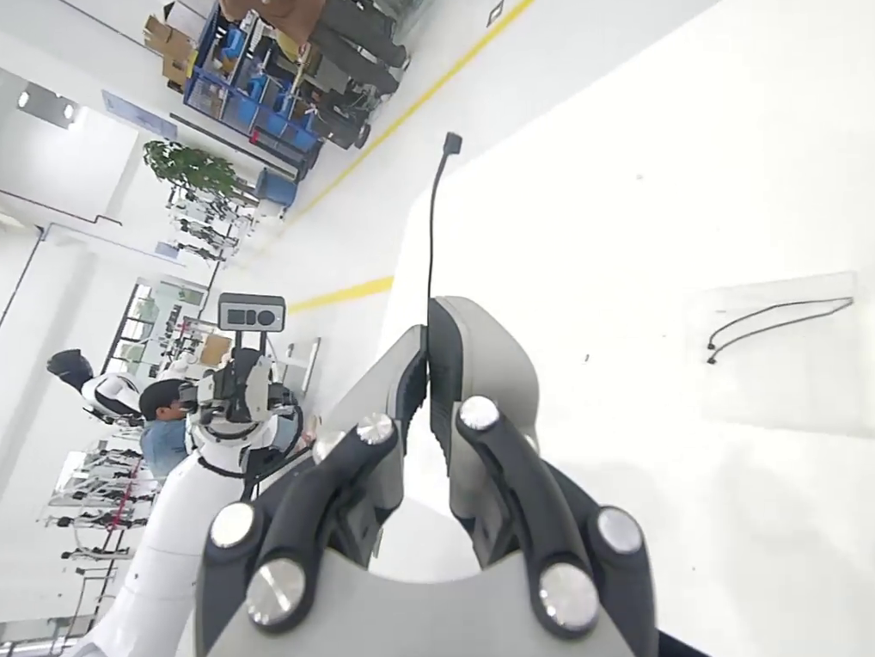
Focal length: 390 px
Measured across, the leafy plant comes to 0.59 m.
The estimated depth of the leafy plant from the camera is 5.16 m.
